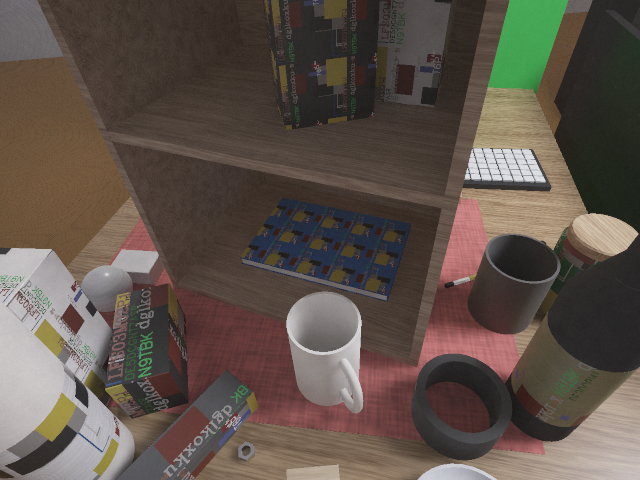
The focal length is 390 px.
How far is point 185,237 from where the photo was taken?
574 mm

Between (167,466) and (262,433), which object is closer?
(167,466)

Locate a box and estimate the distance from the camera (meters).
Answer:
(140, 265), 0.591 meters

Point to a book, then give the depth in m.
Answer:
(330, 247), 0.604 m

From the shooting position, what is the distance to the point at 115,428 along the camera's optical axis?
15.48 inches

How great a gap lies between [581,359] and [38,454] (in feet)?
1.441

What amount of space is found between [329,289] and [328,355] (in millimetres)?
191

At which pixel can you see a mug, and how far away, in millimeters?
(326, 333), 479 millimeters

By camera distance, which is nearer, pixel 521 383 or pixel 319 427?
pixel 521 383

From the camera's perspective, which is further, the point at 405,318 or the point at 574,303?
the point at 405,318

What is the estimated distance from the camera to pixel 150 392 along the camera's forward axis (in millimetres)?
424

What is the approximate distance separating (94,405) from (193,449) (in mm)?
103

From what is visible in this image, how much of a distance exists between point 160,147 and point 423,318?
0.325 m

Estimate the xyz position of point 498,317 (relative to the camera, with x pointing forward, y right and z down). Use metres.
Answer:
(0.490, 0.225, 0.098)

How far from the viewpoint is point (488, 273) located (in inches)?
18.46

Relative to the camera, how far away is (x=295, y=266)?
1.897 ft

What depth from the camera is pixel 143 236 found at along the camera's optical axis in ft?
2.232

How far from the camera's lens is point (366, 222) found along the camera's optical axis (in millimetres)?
642

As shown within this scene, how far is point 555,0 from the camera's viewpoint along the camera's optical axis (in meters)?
0.898

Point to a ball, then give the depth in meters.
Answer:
[106, 286], 0.524 meters

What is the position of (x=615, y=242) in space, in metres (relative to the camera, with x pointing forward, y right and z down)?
(0.437, 0.332, 0.003)
